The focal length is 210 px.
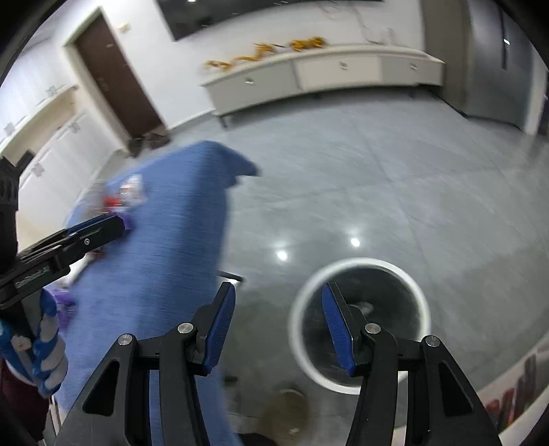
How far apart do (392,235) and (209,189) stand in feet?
1.970

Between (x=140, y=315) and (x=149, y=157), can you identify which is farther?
(x=149, y=157)

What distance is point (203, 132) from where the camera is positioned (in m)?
1.508

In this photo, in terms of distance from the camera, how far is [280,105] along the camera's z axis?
143.4 cm

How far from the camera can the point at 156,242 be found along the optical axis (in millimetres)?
258

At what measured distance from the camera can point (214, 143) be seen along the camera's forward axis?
0.379 metres

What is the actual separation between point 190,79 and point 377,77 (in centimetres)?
144.4

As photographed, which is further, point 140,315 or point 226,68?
point 226,68

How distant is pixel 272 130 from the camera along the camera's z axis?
122.2 cm

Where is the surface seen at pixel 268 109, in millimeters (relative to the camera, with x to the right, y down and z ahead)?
(-81, -954, 1435)

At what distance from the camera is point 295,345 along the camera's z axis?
32.5cm

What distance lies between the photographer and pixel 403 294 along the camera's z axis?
0.353m

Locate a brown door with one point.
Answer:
(113, 75)

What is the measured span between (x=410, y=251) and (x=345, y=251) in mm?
225

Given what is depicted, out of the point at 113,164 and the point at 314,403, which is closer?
the point at 314,403

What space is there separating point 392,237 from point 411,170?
0.391 metres

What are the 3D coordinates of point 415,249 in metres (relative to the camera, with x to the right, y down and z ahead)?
(0.453, 0.053, 0.601)

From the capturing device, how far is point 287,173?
0.950m
